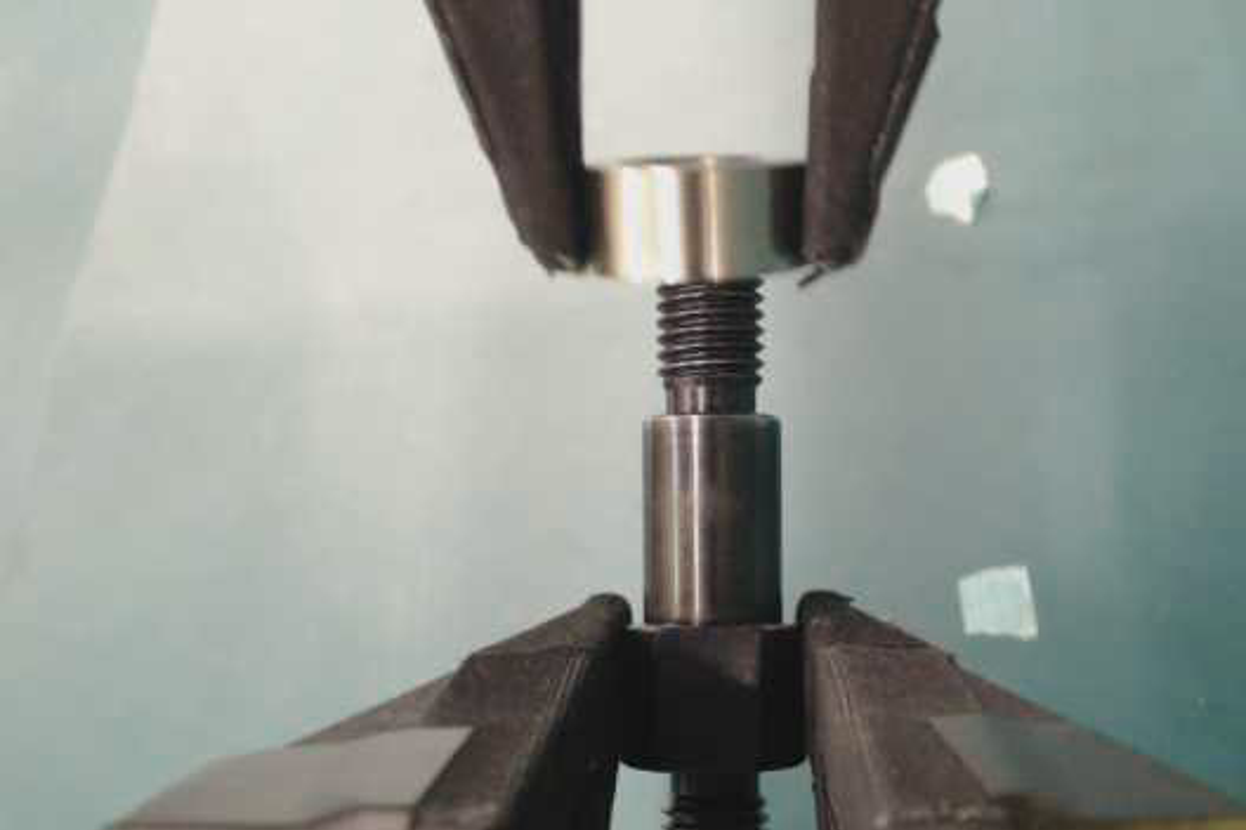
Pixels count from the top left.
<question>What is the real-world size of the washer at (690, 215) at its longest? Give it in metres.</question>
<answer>About 0.021 metres.</answer>
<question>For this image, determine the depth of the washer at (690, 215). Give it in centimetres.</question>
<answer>About 15.0 centimetres.</answer>
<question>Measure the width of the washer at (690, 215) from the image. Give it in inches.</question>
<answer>About 0.5 inches.</answer>
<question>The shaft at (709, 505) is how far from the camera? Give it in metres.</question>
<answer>About 0.157 metres.</answer>
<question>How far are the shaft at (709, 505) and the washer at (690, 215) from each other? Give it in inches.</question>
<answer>About 1.1 inches.</answer>
